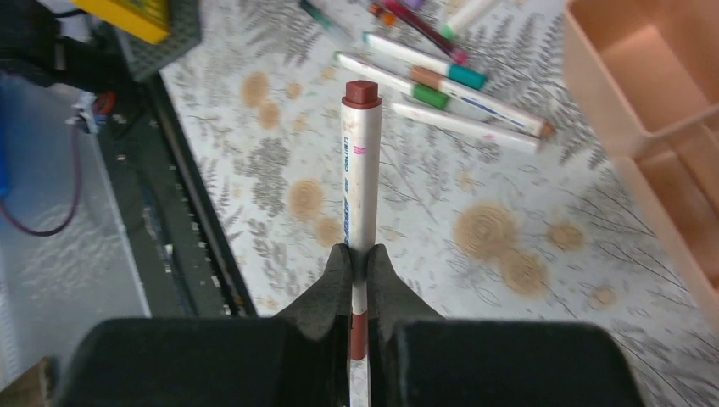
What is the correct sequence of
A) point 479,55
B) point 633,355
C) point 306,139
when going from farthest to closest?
1. point 306,139
2. point 479,55
3. point 633,355

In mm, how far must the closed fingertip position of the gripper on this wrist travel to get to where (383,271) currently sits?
40

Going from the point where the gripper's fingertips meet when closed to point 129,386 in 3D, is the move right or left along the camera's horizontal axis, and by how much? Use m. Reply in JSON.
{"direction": "left", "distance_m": 0.019}

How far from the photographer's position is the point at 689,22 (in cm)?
20.9

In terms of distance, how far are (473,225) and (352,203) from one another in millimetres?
184

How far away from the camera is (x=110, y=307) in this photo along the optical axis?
49.0 cm

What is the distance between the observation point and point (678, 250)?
0.20m

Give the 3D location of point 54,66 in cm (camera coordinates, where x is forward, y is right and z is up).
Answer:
(44.0, -37.4, 17.1)

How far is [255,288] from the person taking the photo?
382 mm

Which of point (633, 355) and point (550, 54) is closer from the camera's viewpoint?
point (633, 355)

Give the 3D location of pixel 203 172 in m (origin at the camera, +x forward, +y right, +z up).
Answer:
(0.433, -0.188, 0.042)

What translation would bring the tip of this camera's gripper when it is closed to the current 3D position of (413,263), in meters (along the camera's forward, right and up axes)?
(0.157, 0.043, -0.028)

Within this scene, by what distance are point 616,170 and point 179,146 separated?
462 mm

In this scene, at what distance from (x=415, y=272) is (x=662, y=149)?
7.19 inches

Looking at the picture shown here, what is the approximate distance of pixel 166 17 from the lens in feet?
1.56

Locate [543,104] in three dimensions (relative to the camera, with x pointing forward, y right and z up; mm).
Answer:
(271, 135, 77)

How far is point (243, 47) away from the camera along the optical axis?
1.383 ft

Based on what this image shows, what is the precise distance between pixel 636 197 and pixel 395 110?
0.19m

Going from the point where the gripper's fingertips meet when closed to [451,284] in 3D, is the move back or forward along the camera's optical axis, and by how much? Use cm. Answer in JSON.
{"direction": "forward", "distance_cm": 14.1}

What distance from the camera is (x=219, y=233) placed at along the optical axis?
418 mm

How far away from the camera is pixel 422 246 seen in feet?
1.00

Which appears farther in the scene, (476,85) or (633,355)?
(476,85)

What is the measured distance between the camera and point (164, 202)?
0.46 meters

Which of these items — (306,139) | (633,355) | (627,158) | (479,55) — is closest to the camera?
(627,158)

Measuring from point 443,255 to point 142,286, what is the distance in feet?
1.28

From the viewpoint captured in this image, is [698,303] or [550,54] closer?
[698,303]

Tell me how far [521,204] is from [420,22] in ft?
0.58
